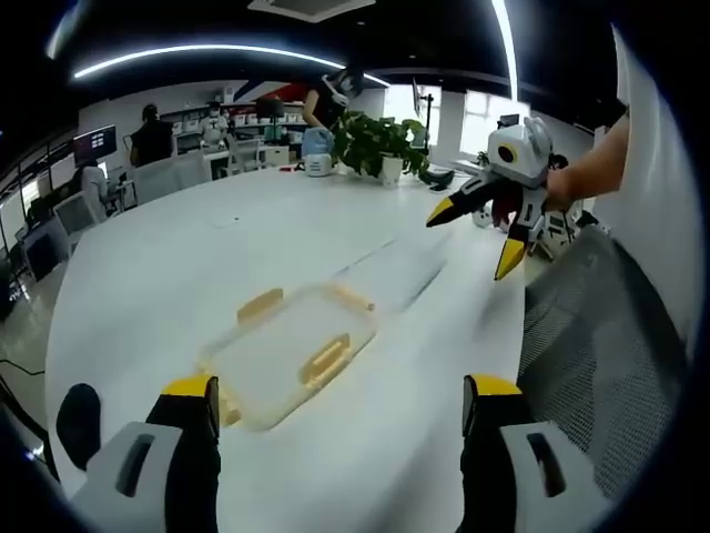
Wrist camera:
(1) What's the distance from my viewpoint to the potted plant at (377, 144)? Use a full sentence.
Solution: Looking through the camera, the potted plant at (377, 144) is about 72.6 cm away.
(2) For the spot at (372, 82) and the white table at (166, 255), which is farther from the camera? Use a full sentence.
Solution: From the camera's viewpoint, the farther of the spot at (372, 82) and the white table at (166, 255) is the spot at (372, 82).
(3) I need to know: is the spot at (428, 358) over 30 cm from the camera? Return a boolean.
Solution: false
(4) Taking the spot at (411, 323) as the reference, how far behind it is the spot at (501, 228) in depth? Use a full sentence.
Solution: The front-to-back separation from the spot at (411, 323) back to the spot at (501, 228) is 30.1 cm.
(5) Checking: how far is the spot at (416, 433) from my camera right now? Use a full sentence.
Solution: The depth of the spot at (416, 433) is 15.3 cm.
